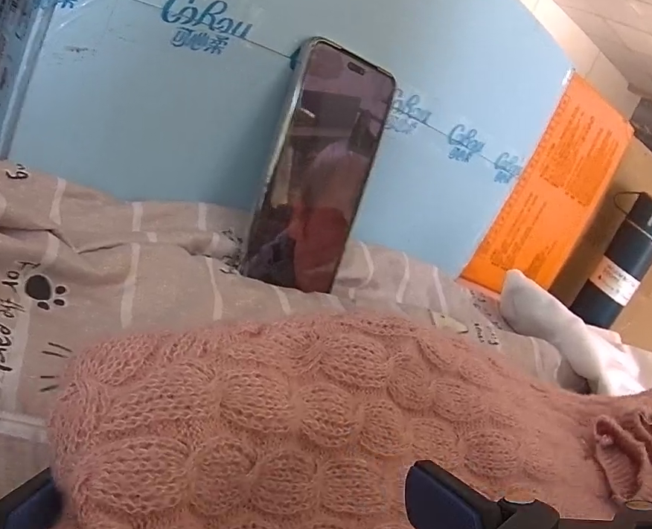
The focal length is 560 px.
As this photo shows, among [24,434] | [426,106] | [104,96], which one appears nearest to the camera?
[24,434]

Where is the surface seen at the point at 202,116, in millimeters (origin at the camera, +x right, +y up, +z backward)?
(-69, 87, -309)

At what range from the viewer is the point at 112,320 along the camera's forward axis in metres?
0.23

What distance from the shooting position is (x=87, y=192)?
0.28m

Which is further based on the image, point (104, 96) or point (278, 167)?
point (278, 167)

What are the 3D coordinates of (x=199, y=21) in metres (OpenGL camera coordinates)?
(-0.064, 0.133, -0.276)

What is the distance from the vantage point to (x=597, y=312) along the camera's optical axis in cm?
69.2

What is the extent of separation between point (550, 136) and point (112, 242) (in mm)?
535

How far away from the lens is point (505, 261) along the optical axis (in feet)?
2.23

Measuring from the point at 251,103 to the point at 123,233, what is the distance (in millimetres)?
111

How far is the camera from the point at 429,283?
0.47m

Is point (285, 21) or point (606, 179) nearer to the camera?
point (285, 21)

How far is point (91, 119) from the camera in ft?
0.88

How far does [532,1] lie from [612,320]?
5027 mm

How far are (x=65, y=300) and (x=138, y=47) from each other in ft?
0.45

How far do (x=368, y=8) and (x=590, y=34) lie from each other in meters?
5.91

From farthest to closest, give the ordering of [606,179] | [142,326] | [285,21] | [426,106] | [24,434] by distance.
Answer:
[606,179] → [426,106] → [285,21] → [142,326] → [24,434]

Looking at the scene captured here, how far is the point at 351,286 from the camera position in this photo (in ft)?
1.31

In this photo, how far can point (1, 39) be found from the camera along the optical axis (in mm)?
289

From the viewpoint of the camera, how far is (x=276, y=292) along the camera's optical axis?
31.8cm

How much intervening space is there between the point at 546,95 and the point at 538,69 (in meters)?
0.04

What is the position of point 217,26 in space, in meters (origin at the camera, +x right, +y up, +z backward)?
(-0.055, 0.133, -0.283)

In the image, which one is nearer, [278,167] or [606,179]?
[278,167]
